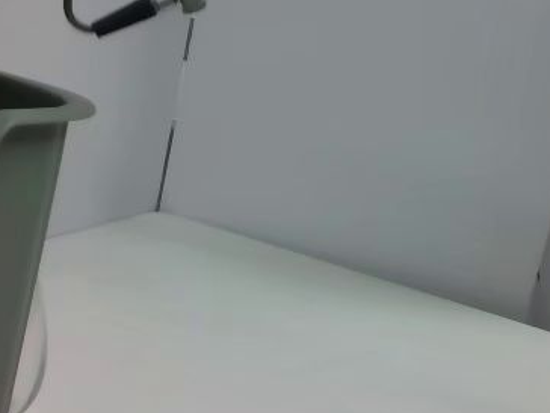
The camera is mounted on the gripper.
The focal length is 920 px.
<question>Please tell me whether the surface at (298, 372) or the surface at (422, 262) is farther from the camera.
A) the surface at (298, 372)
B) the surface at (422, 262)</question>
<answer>B</answer>
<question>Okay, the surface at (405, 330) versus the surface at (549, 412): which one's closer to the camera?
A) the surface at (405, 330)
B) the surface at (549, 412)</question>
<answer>B</answer>
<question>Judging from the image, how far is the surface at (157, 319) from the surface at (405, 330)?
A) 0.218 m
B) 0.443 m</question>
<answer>A</answer>
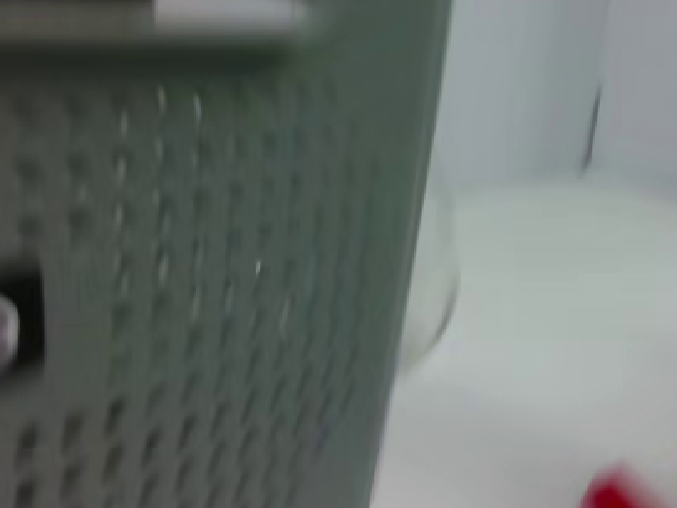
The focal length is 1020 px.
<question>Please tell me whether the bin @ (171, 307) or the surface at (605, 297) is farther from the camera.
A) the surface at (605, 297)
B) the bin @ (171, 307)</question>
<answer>A</answer>
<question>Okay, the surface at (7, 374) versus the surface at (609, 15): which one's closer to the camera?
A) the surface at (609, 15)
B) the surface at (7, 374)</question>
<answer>B</answer>
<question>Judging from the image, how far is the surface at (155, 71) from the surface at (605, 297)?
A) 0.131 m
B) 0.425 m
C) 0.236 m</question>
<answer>B</answer>
